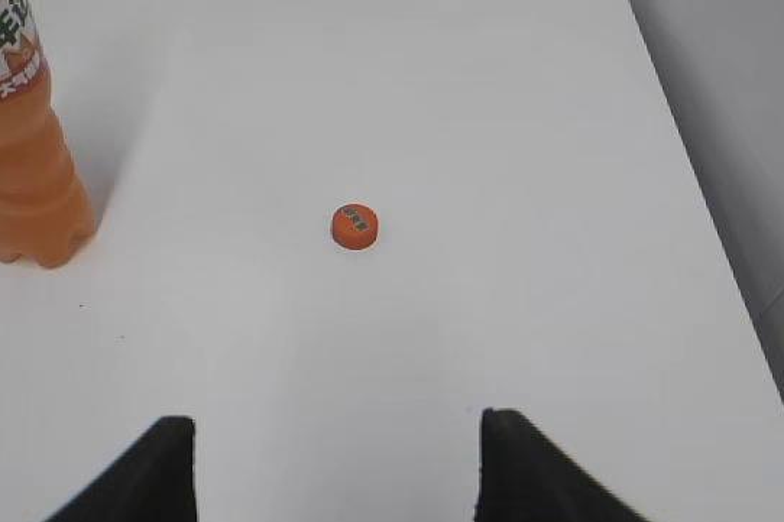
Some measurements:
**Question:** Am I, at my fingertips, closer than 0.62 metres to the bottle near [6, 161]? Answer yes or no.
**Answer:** yes

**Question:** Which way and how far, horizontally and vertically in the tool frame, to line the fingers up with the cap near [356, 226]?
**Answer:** right 0.014 metres, down 0.050 metres

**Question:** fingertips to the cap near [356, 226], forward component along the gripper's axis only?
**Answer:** 0.309 metres

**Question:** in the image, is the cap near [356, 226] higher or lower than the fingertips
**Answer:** higher

